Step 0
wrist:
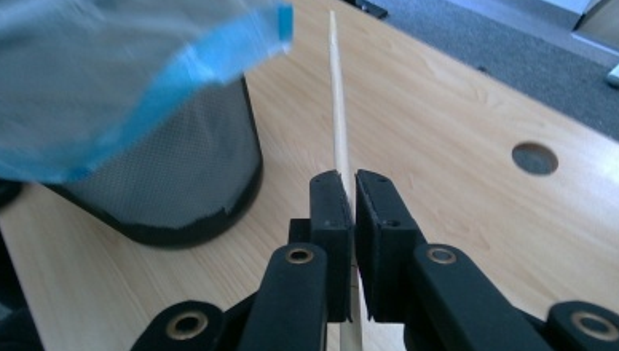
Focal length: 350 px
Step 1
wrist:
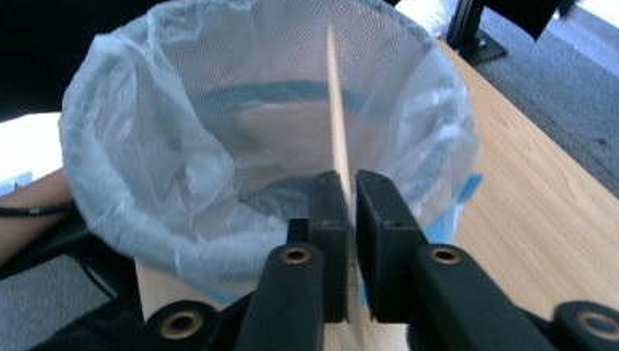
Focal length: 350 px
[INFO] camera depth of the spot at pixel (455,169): 19 centimeters
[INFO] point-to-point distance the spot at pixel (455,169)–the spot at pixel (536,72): 159 centimeters
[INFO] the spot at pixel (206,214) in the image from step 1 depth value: 32 centimeters
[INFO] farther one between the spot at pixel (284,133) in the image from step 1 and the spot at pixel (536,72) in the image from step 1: the spot at pixel (536,72) in the image from step 1
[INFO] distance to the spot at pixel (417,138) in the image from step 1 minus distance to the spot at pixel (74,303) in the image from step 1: -83 centimeters
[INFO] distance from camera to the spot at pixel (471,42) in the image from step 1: 154 centimeters
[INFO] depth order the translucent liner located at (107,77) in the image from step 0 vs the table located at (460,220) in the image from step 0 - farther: the table
